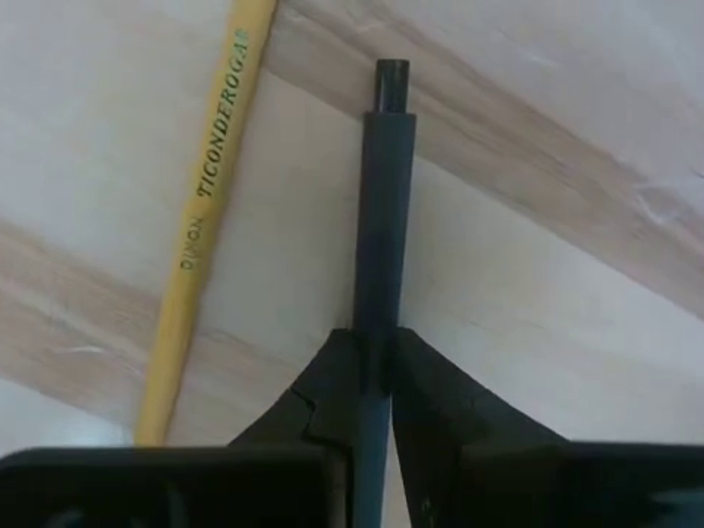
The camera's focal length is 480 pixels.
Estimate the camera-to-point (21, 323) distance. ~97 mm
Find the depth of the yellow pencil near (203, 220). ~93 mm
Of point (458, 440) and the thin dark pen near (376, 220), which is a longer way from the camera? the thin dark pen near (376, 220)
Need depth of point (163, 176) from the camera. ~91 mm
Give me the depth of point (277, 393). ~109 mm
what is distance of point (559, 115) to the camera ~96 mm
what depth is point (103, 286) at ~96 mm
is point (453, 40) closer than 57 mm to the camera no
